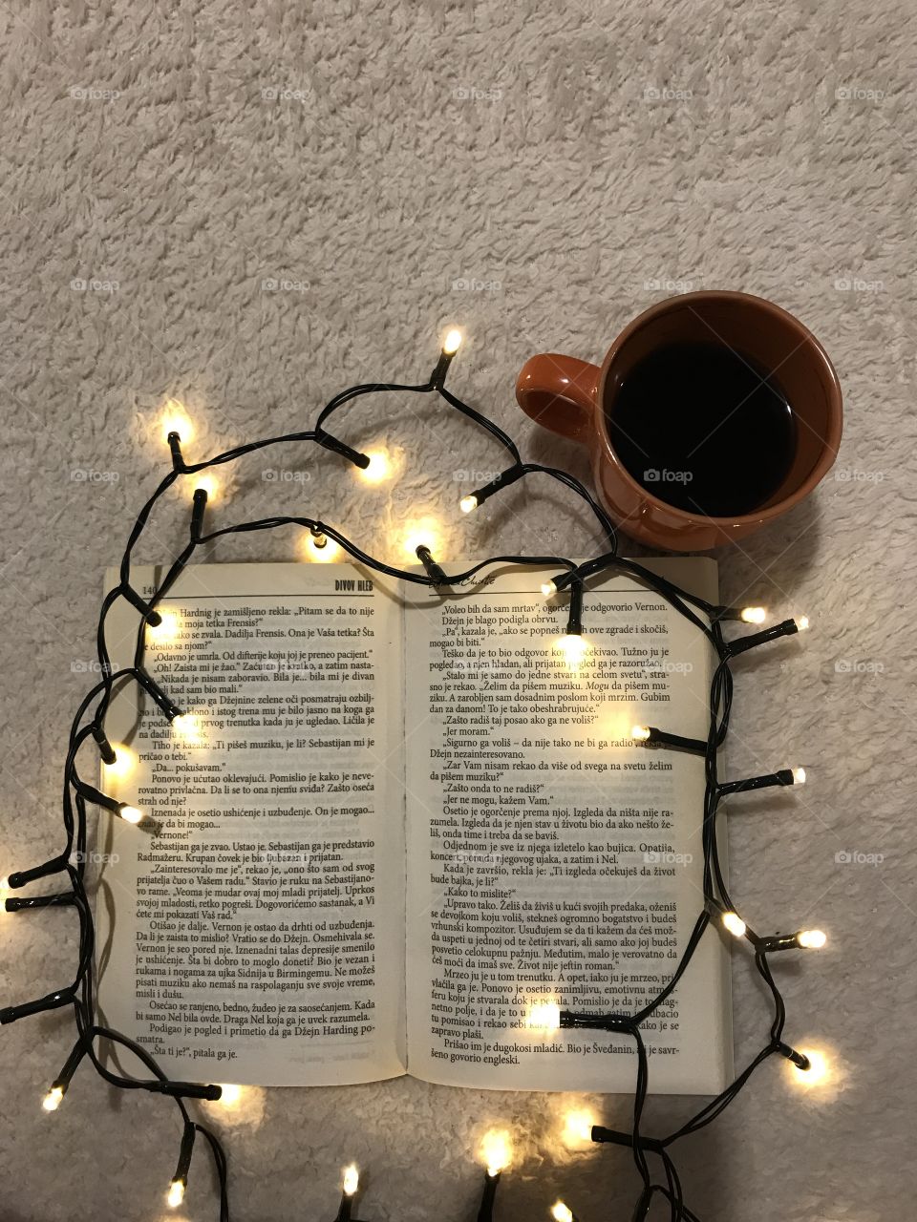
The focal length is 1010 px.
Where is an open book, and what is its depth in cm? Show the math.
Position in the image: (410, 832)
Edge pixels: (101, 823), (698, 856)
Apparent span = √((698 − 101)² + (856 − 823)²) = 598 px
Actual span ≈ 23.2 cm
Distance from the camera = focal length × actual span / apparent span = 1010 × 23.2 / 598 = 39.2 cm
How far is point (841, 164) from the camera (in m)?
0.405
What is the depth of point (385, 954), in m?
0.391
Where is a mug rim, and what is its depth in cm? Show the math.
Position in the image: (825, 440)
Edge pixels: (612, 340), (830, 467)
Apparent span = √((830 − 612)² + (467 − 340)²) = 252 px
Actual span ≈ 8.5 cm
Distance from the camera = focal length × actual span / apparent span = 1010 × 8.5 / 252 = 34.1 cm
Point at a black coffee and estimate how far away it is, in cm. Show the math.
Position in the image: (703, 429)
Edge pixels: (625, 380), (784, 478)
Apparent span = √((784 − 625)² + (478 − 380)²) = 187 px
Actual span ≈ 6.7 cm
Distance from the camera = focal length × actual span / apparent span = 1010 × 6.7 / 187 = 36.2 cm
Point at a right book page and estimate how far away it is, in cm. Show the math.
Position in the image: (559, 836)
Edge pixels: (544, 572), (570, 1089)
Apparent span = √((570 − 544)² + (1089 − 572)²) = 518 px
Actual span ≈ 20.0 cm
Distance from the camera = focal length × actual span / apparent span = 1010 × 20.0 / 518 = 39.0 cm
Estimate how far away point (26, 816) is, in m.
0.404
